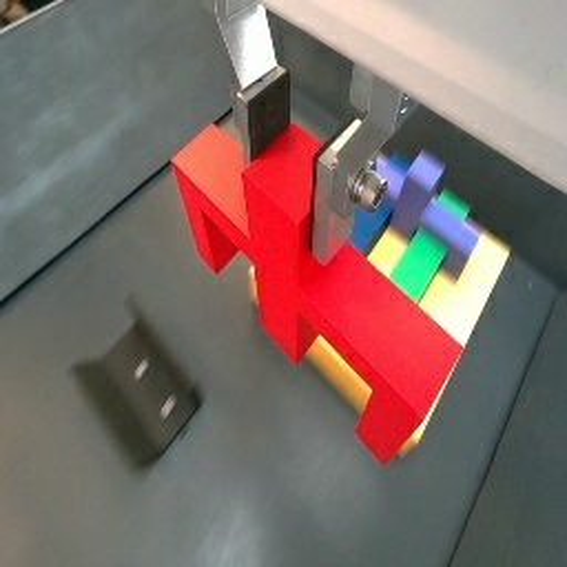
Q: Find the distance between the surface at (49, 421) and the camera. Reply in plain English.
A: It's roughly 39.3 cm from the lens.
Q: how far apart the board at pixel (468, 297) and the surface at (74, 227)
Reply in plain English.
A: Best guess: 52.4 cm.
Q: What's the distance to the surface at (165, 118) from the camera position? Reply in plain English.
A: Somewhere near 54.7 cm.
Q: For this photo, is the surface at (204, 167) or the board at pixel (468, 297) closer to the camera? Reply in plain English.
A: Pretty sure it's the surface at (204, 167).
